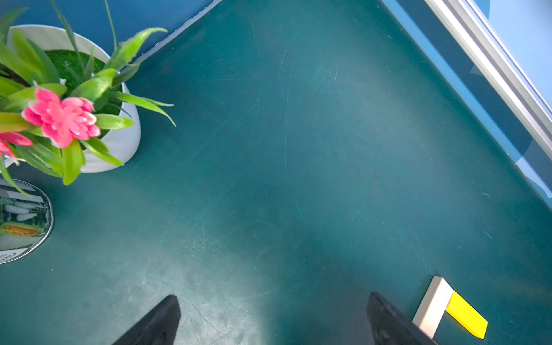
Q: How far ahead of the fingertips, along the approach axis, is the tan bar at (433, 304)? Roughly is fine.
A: That'd be 4 inches.
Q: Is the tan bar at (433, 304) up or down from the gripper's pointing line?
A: It's down in the gripper's frame.
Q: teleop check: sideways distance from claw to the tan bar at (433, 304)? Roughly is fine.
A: About 9 inches right, I think.
